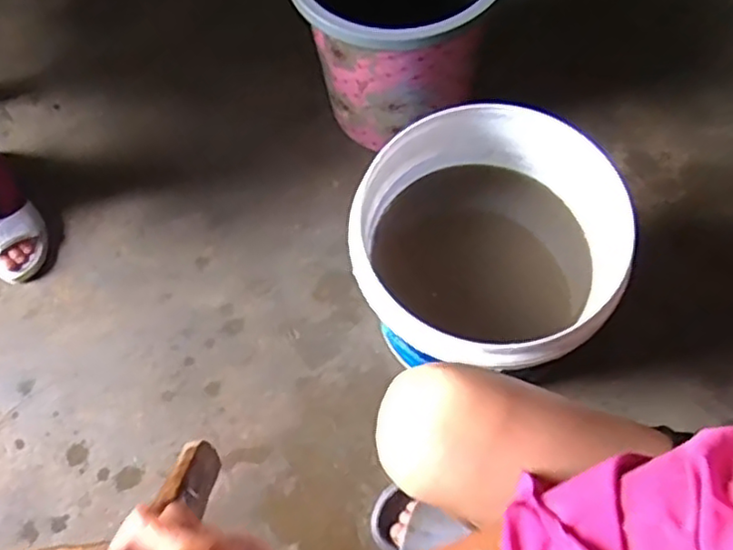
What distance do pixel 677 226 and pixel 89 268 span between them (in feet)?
2.65

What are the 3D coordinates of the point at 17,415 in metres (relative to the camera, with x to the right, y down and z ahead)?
(-0.446, 0.179, 0.849)

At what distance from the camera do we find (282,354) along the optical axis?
865 mm

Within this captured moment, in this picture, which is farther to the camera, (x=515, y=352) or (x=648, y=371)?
(x=648, y=371)

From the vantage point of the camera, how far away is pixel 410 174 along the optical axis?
0.76m

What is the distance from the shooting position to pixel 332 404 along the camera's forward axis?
84.7 cm

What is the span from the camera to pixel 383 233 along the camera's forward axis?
85.9 cm

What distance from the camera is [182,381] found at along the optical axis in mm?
857

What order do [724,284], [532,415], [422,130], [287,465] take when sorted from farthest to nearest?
[724,284] > [287,465] > [422,130] > [532,415]

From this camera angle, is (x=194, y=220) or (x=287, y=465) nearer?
(x=287, y=465)

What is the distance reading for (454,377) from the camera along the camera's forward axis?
1.417 ft

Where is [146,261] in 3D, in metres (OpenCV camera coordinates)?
(-0.307, -0.019, 0.925)

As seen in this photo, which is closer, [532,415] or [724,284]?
[532,415]

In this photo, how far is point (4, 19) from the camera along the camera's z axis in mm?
1088

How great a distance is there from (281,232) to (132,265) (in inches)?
8.33

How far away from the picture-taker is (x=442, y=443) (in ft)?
1.38

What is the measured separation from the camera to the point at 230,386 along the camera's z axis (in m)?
0.85

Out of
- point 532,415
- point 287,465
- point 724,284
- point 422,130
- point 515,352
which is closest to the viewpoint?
point 532,415

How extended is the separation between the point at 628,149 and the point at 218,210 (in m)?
0.59

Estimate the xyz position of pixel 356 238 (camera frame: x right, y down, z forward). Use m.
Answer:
(-0.010, -0.035, 0.650)

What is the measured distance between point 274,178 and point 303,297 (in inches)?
8.03

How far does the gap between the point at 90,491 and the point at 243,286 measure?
313mm

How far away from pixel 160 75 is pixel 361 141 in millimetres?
392
